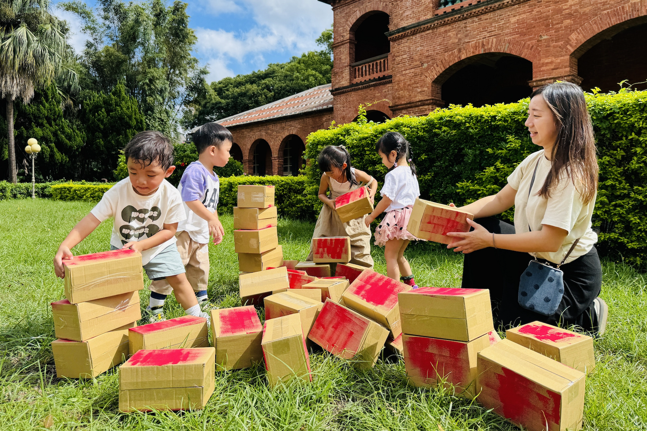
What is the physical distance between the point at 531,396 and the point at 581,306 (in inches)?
41.4

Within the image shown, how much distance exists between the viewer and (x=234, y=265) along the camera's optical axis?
171 inches

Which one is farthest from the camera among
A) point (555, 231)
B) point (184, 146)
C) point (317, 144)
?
point (184, 146)

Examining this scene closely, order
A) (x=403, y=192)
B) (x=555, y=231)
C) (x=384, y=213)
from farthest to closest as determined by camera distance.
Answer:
1. (x=384, y=213)
2. (x=403, y=192)
3. (x=555, y=231)

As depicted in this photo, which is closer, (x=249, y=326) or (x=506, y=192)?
(x=249, y=326)

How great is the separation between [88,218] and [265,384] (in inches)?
57.2

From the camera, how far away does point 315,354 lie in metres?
2.13

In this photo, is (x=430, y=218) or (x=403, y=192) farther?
(x=403, y=192)

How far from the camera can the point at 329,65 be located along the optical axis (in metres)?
37.0

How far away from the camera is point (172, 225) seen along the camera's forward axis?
2543mm

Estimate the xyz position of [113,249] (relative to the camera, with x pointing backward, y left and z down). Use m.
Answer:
(-2.81, 1.59, 0.26)

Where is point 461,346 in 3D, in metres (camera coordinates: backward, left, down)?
(-1.72, -0.64, 0.61)

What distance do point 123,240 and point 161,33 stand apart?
33835mm

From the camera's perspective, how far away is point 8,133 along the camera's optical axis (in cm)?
2242

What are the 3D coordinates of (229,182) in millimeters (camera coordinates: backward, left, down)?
(-11062, 2794, -977)

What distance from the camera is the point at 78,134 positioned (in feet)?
83.4

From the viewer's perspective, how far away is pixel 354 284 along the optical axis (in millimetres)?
2457

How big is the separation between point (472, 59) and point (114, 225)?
34.6 ft

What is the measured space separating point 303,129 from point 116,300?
1615 cm

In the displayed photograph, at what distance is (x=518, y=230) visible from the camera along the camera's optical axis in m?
2.37

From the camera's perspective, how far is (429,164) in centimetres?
575

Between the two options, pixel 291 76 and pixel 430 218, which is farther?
pixel 291 76

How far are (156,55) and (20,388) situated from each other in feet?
108
